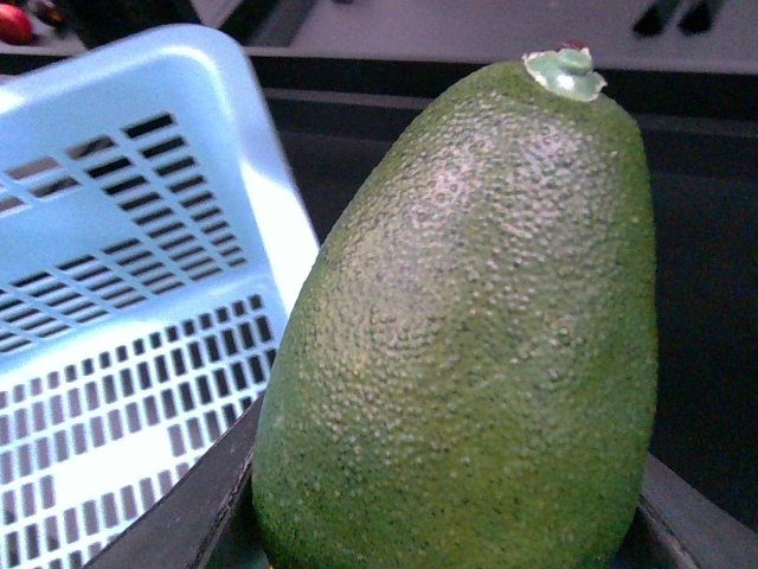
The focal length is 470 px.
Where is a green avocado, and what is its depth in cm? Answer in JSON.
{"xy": [468, 344], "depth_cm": 5.7}
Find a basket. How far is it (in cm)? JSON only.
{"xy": [142, 178], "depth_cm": 26.3}
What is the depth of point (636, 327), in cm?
6.2
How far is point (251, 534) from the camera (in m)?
0.07
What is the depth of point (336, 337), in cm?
6.2
